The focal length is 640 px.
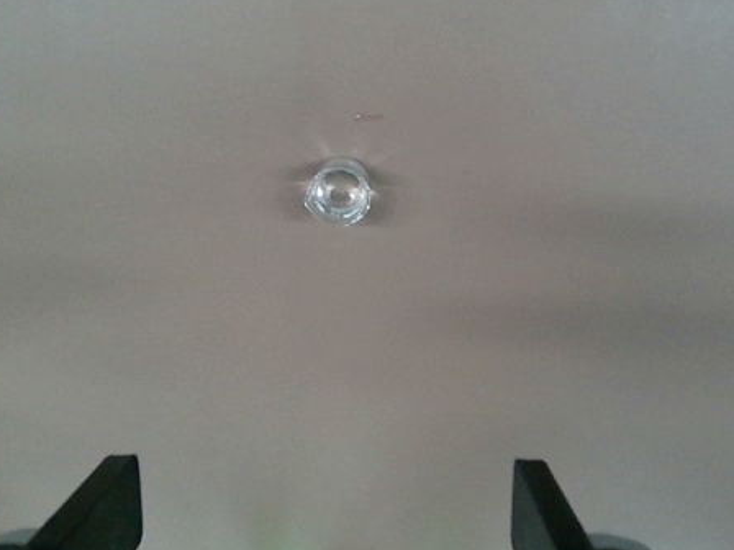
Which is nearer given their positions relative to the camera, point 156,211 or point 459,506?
point 156,211

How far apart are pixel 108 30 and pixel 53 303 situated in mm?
256

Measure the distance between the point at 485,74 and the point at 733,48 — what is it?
199 mm

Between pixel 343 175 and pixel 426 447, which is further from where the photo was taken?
pixel 426 447

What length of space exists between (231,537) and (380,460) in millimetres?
186

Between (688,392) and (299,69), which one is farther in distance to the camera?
(688,392)

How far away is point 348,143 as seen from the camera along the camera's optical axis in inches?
20.90

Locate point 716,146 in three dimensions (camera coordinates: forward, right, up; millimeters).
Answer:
(521, 294, 108)

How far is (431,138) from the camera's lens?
0.53 m

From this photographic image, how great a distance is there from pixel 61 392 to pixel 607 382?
527mm

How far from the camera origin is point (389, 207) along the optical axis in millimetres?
550

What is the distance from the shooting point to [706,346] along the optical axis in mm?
587

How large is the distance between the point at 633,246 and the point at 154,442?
495 millimetres

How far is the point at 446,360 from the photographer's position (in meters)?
0.60

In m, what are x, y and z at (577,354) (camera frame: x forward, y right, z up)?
(0.594, 0.197, -0.074)

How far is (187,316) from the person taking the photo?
1.944 ft

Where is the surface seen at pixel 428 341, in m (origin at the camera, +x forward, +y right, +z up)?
(0.593, 0.057, -0.061)

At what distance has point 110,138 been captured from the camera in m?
0.54

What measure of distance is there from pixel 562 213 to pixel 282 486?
0.39m

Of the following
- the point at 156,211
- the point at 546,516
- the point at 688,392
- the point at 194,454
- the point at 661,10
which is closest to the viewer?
the point at 546,516

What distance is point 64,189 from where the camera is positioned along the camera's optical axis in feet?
1.81

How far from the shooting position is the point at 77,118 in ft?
1.74

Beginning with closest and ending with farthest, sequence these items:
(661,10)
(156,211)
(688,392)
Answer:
(661,10) < (156,211) < (688,392)
